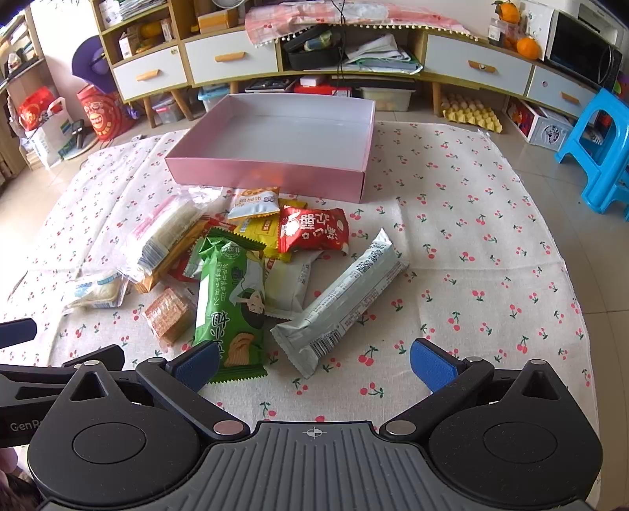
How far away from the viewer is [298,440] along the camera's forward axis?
53 millimetres

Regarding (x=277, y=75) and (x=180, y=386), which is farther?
(x=277, y=75)

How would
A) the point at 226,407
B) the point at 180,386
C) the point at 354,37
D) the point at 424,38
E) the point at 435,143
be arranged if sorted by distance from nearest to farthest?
the point at 180,386
the point at 226,407
the point at 435,143
the point at 424,38
the point at 354,37

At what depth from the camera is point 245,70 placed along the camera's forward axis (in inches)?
36.09

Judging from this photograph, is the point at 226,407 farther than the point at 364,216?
No

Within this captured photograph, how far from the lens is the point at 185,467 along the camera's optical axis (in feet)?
0.136

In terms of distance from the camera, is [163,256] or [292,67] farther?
[292,67]

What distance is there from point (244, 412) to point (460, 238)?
10.58 inches

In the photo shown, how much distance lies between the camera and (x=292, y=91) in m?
1.015

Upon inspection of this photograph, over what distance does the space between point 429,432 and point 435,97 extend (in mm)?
1275

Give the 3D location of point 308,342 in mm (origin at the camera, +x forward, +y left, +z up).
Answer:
(216, 6, -54)

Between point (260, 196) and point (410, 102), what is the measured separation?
115.5 cm

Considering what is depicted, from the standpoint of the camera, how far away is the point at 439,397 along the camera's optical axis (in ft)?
0.220

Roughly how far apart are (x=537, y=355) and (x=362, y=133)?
0.373 metres

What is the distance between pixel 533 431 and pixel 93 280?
361 mm

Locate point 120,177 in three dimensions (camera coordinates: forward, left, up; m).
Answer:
(0.390, 0.324, 0.155)

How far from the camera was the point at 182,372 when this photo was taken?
93mm

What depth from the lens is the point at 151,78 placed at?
907 millimetres

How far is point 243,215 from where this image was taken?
0.869 ft

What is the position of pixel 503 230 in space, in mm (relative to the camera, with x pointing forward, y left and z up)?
(289, -217, 46)

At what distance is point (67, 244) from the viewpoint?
1.041 ft

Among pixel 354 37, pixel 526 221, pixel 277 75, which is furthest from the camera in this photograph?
pixel 277 75

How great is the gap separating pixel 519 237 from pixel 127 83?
1.468 metres
